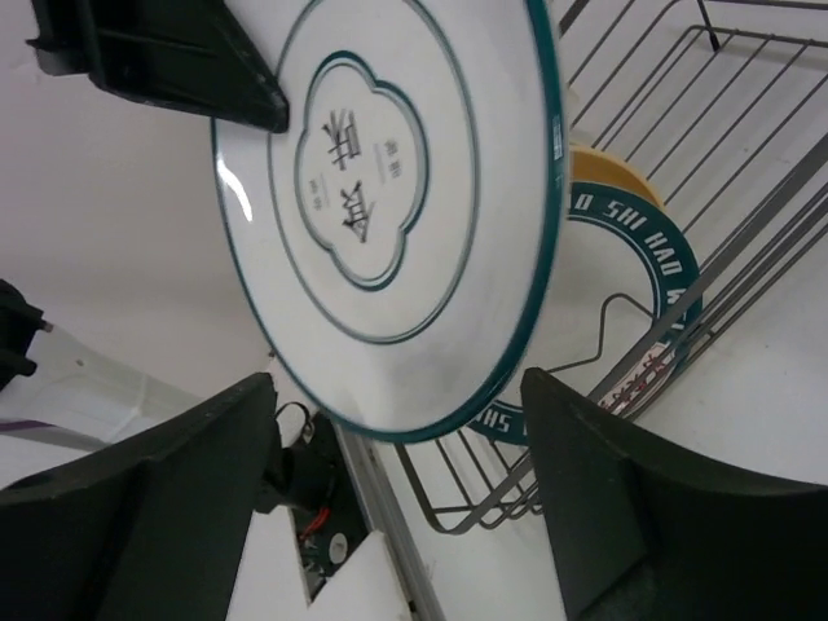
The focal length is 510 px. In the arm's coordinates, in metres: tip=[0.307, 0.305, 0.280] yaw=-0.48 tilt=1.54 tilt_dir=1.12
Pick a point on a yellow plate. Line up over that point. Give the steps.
Yellow plate: at (597, 167)
Where the gripper would land: (424, 392)
Offset right in the picture ~ 0.043 m
Offset up in the picture ~ 0.162 m
Picture right, in the arm's axes = (cos(yaw), sin(yaw)) = (cos(-0.48), sin(-0.48)) = (0.887, -0.462)
Picture up, in the arm's axes = (-sin(yaw), cos(yaw)) = (0.462, 0.887)
Move = offset right * picture right + offset up * picture up = 0.043 * (0.887, -0.462) + 0.162 * (0.462, 0.887) = (0.113, 0.124) m
Goal = tip + move = (0.307, 0.305) + (0.113, 0.124) = (0.420, 0.429) m
Distance to move = sqrt(0.113**2 + 0.124**2) = 0.168 m
Lined up before the move (within 0.02 m)? 0.168 >= 0.02, so no
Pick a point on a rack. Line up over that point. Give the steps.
Rack: at (712, 102)
Where the gripper would land: (424, 392)
Offset right in the picture ~ 0.110 m
Offset up in the picture ~ 0.295 m
Picture right, in the arm's axes = (cos(yaw), sin(yaw)) = (cos(-0.48), sin(-0.48)) = (0.887, -0.462)
Picture up, in the arm's axes = (-sin(yaw), cos(yaw)) = (0.462, 0.887)
Move = offset right * picture right + offset up * picture up = 0.110 * (0.887, -0.462) + 0.295 * (0.462, 0.887) = (0.234, 0.211) m
Goal = tip + move = (0.307, 0.305) + (0.234, 0.211) = (0.541, 0.516) m
Distance to move = sqrt(0.234**2 + 0.211**2) = 0.315 m
Lined up before the move (within 0.02 m)? 0.315 >= 0.02, so no
